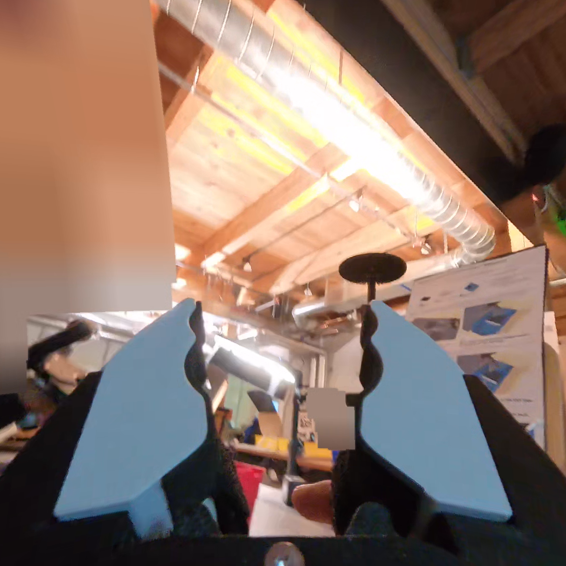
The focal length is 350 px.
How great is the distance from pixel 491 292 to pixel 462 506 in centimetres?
76.0

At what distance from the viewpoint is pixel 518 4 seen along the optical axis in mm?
2211

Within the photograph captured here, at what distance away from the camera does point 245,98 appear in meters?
3.038

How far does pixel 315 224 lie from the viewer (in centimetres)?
454.5

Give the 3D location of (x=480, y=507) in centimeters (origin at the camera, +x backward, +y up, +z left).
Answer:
(-5.7, -4.0, -3.5)

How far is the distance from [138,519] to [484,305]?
2.526 ft

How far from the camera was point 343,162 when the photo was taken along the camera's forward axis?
3068 mm

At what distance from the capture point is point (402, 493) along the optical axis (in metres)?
0.061

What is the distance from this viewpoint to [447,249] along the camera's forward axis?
402.7 centimetres

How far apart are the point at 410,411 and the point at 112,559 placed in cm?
6.3

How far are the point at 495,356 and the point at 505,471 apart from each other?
64.8cm

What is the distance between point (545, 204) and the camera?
2.995m

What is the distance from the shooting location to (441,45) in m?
2.302

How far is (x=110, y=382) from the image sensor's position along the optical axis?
0.277 ft

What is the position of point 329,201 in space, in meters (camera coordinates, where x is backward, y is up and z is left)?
(-4.091, 0.884, -0.524)

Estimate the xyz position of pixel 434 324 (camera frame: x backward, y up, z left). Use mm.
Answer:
(-757, -96, -330)
